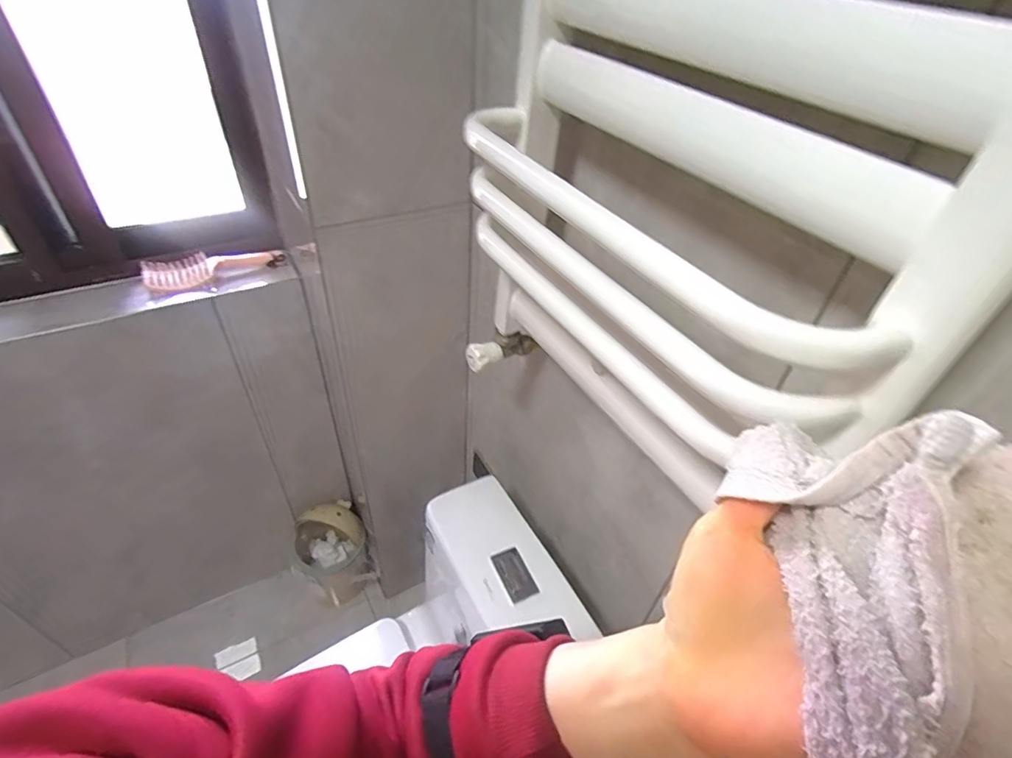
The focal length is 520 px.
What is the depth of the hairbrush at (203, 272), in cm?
97.0
